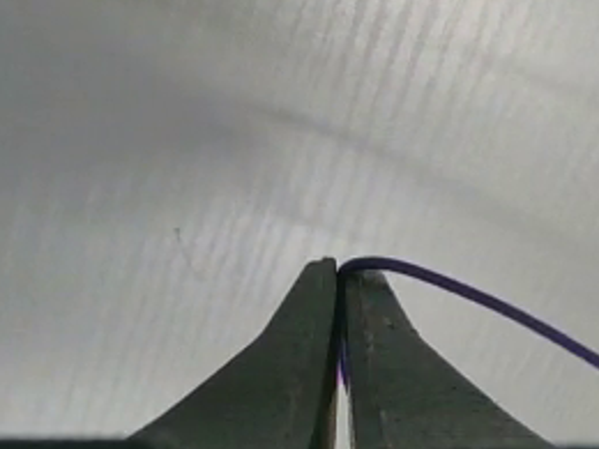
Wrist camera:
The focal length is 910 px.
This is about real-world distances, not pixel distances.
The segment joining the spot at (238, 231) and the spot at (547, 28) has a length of 7.6cm.
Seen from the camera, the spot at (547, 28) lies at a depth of 18.0cm.
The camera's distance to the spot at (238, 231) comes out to 18.6cm.
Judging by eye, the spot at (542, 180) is 19.4cm from the camera.
